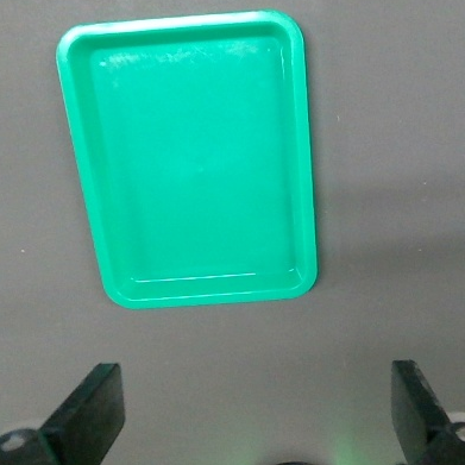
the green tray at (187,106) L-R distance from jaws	10.6 cm to the left.
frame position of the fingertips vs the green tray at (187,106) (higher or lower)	Lower.
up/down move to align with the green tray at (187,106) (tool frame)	15.8 cm up.
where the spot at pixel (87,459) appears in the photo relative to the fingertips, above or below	Below.
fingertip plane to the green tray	38.1 cm.
